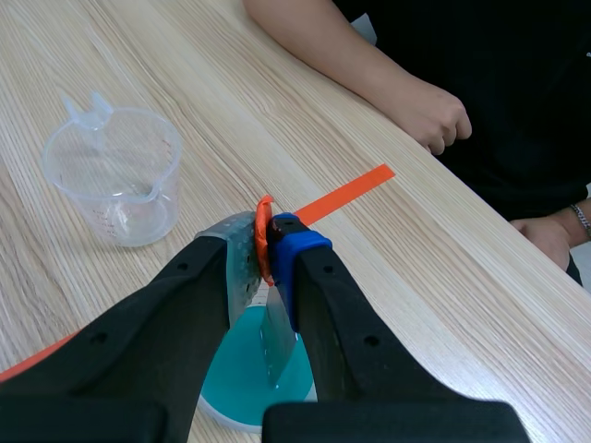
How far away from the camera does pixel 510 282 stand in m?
0.359

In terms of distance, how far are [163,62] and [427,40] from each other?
0.341m

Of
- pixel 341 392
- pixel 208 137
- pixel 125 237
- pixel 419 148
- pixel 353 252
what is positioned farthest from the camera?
pixel 419 148

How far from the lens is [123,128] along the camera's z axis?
0.307m

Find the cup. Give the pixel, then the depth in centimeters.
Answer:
[121,176], 34.7 centimeters

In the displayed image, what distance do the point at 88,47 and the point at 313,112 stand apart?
0.975 ft

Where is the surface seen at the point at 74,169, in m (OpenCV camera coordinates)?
(-0.183, -0.041, 0.288)

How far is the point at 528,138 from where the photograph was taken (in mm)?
489

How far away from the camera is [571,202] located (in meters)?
0.578

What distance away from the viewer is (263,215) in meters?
0.123

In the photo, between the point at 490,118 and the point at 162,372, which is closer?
the point at 162,372

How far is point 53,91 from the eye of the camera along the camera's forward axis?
15.76 inches

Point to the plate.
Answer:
(242, 374)

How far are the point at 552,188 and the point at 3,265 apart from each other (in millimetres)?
687

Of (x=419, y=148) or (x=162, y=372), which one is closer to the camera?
(x=162, y=372)

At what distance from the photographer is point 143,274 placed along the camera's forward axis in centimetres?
30.4

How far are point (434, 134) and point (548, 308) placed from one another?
0.747 ft

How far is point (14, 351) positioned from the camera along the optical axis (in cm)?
25.9

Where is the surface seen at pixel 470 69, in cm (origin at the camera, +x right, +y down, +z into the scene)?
(21.6, -19.2, 45.6)
